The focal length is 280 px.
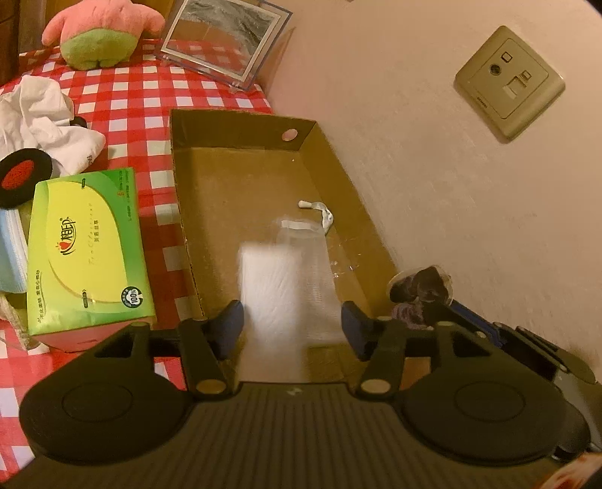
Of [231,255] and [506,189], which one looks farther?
[231,255]

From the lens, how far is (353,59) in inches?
12.44

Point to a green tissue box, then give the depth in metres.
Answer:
(90, 249), 0.156 metres

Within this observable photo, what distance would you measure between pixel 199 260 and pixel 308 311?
4.89 inches

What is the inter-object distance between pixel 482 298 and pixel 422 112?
0.652 feet

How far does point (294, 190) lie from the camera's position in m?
0.38

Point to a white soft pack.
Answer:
(274, 286)

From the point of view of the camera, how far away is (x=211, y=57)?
423mm

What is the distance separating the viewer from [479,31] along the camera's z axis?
17.0cm

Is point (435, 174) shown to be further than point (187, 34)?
No

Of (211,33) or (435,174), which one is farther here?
(211,33)

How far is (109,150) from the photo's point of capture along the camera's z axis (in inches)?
11.46

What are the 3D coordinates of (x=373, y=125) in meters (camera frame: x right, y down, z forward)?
(0.095, -0.138, 0.313)

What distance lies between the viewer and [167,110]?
368mm

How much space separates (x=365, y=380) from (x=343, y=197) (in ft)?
1.03

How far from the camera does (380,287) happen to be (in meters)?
0.32

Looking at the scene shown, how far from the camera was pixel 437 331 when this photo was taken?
0.288ft

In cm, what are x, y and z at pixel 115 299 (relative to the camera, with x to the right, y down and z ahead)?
(-11.4, 3.9, 15.0)

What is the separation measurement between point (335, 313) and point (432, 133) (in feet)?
0.72

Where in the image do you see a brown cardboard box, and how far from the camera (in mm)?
(188,158), 332 mm

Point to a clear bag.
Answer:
(304, 233)

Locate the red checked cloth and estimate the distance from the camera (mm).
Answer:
(123,100), 340 mm
